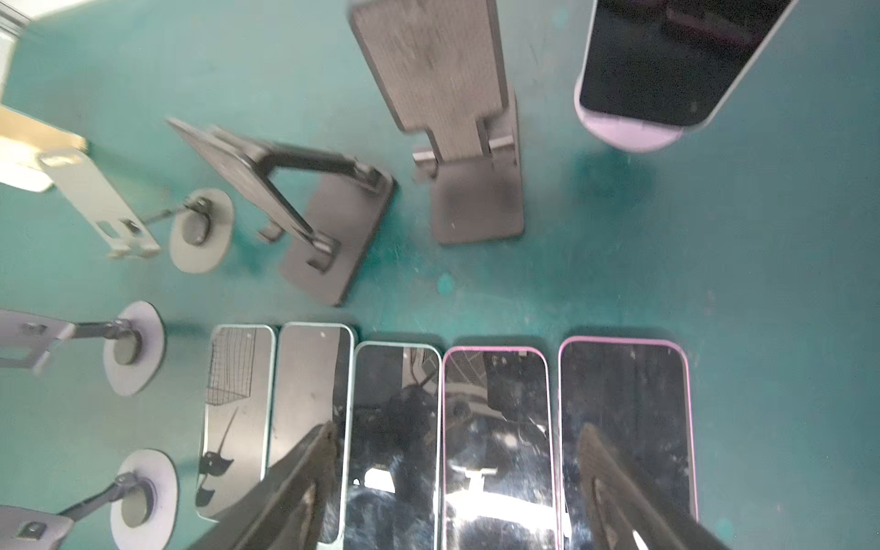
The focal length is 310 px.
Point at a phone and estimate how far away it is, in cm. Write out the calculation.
Location: (499, 484)
Endpoints: (443, 448), (552, 448)
Apparent span = 552 - 443 = 109 px
Actual span ~ 7.2 cm
Distance from the camera = focal length * actual span / apparent span = 310 * 7.2 / 109 = 20.5 cm
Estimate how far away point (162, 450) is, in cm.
28.4
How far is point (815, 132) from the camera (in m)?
0.188
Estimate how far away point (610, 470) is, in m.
0.076
